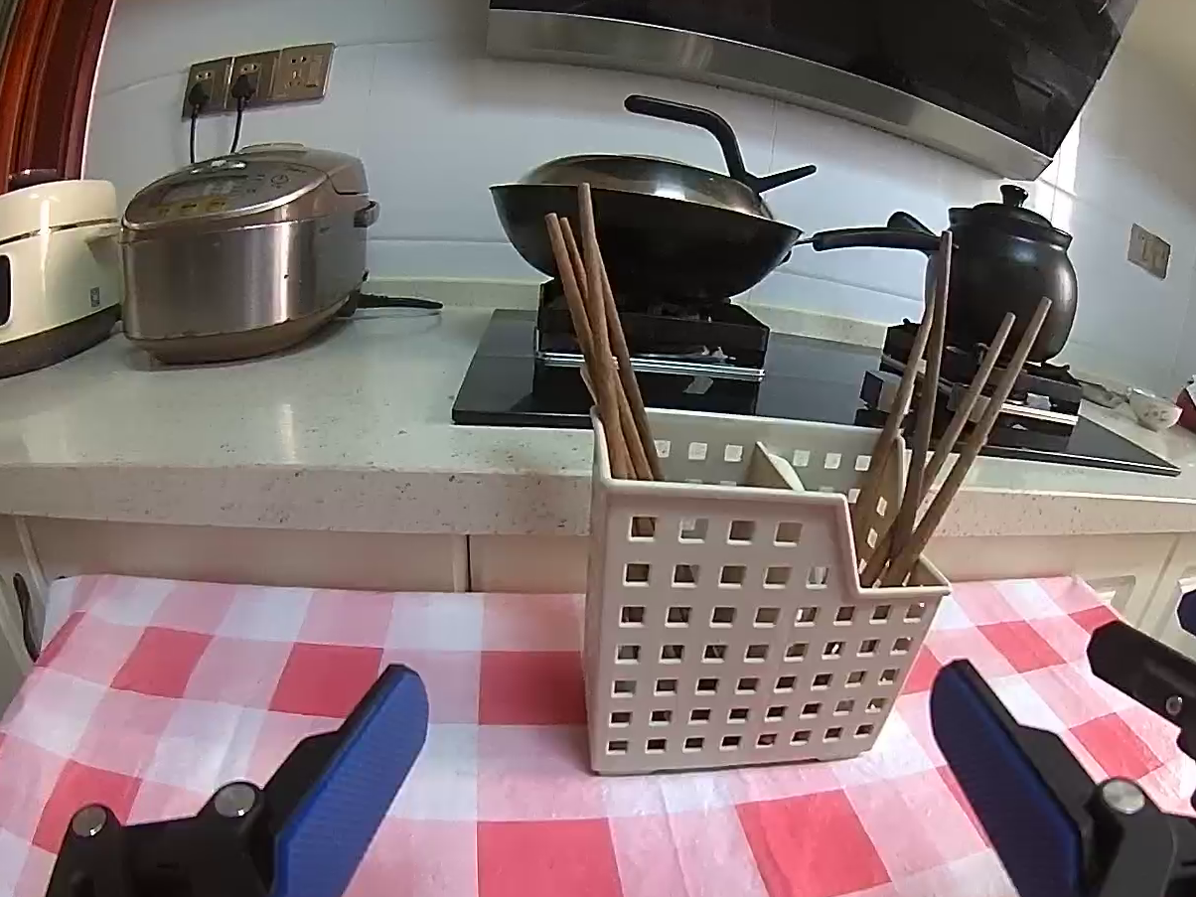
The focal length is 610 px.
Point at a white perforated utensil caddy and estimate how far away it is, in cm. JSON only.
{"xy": [733, 641], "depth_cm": 23.1}
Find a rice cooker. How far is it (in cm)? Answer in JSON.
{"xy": [242, 250], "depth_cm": 40.4}
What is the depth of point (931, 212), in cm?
91.7
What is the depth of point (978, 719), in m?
0.09
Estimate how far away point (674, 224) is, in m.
0.45
